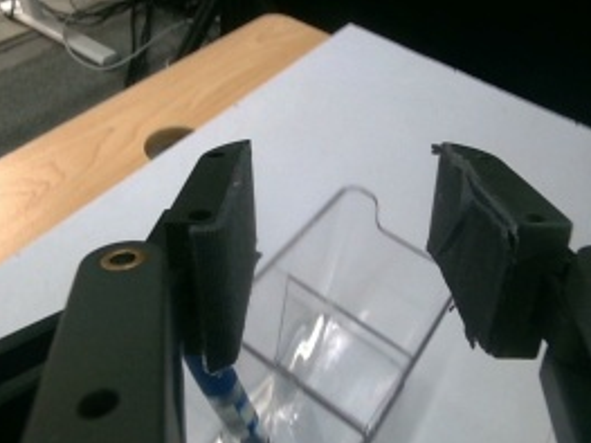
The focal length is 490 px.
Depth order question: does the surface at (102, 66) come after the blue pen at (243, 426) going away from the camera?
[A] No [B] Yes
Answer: B
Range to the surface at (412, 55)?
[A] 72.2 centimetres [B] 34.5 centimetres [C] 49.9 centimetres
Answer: C
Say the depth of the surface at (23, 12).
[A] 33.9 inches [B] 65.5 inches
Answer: B
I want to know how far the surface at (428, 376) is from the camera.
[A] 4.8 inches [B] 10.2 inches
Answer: B
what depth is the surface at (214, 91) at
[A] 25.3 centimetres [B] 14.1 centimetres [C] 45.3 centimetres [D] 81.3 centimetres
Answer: C
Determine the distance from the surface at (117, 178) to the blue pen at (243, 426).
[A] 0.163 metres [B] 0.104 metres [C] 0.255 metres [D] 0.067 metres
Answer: C
